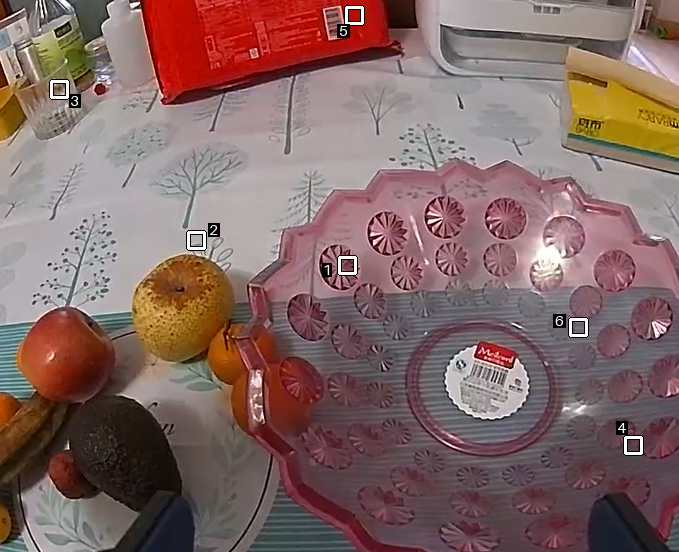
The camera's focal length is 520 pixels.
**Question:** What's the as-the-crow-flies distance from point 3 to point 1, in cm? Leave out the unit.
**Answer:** 51.0

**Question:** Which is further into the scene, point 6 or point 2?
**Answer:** point 2

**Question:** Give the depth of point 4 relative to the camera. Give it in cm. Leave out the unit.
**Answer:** 24.1

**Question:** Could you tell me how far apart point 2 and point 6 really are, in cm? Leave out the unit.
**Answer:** 30.7

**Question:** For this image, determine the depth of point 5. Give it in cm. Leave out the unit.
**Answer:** 57.7

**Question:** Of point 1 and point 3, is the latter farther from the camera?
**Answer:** yes

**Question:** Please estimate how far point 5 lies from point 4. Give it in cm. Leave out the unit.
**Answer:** 55.2

